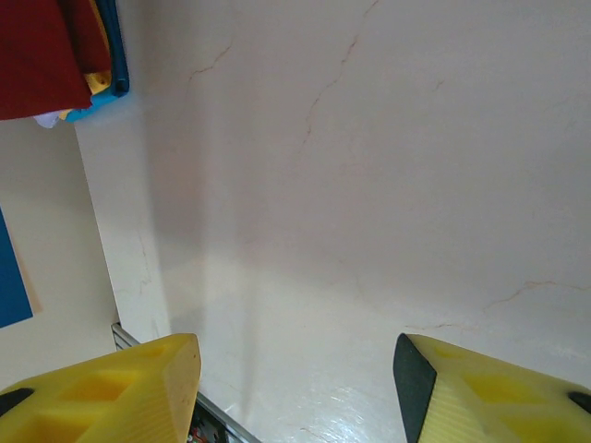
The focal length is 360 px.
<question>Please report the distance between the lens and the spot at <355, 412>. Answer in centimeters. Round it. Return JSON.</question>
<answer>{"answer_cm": 29}</answer>
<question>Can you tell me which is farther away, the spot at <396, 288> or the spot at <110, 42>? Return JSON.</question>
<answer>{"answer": "spot at <110, 42>"}</answer>
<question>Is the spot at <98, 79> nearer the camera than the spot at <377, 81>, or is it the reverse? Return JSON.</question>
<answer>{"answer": "spot at <377, 81>"}</answer>
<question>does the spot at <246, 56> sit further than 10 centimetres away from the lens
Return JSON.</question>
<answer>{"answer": true}</answer>
